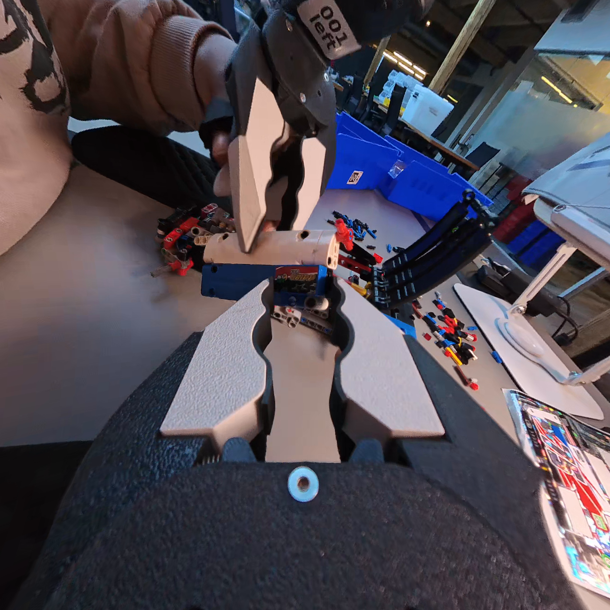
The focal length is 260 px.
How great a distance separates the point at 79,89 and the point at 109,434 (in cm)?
36.4

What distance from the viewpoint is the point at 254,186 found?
0.152 metres

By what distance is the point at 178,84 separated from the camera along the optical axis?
0.226 metres

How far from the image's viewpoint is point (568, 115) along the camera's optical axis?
12.623 feet

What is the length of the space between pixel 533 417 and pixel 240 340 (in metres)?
0.339

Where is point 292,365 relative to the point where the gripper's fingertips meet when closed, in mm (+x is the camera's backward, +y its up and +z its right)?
(-53, -63, -10)

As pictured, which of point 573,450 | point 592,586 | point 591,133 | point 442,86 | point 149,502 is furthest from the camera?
point 442,86

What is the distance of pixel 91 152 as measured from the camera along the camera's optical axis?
0.858ft

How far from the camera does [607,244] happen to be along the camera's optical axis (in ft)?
0.945

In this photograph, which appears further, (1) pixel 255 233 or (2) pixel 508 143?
(2) pixel 508 143

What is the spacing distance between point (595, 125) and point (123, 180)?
5.833 metres

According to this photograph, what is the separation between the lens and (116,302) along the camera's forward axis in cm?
18.1

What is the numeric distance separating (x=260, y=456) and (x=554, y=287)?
16.371 ft

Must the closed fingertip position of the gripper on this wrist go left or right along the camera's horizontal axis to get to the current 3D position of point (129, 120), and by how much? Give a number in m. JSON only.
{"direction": "left", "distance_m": 0.193}

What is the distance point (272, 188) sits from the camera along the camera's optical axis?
0.205 m

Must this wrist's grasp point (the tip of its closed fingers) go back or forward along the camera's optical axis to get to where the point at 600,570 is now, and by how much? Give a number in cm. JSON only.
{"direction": "forward", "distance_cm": 3.2}

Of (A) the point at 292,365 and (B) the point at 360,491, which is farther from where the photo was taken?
(A) the point at 292,365

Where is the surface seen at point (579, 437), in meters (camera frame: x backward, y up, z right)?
(-0.269, -0.140, 0.288)

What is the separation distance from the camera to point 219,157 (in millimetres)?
183

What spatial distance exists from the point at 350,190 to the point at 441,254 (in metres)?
0.448

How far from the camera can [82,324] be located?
0.163m

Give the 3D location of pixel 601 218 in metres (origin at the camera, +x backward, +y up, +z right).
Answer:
(-0.309, 0.104, 0.358)

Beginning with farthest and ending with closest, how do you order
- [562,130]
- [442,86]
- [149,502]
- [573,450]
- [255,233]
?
1. [442,86]
2. [562,130]
3. [573,450]
4. [255,233]
5. [149,502]

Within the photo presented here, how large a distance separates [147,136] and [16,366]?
0.311 m

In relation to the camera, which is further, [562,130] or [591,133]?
[562,130]

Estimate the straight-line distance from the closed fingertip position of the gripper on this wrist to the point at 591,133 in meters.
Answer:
5.757

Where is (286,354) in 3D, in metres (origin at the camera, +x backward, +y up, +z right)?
(-0.211, -0.041, -0.015)
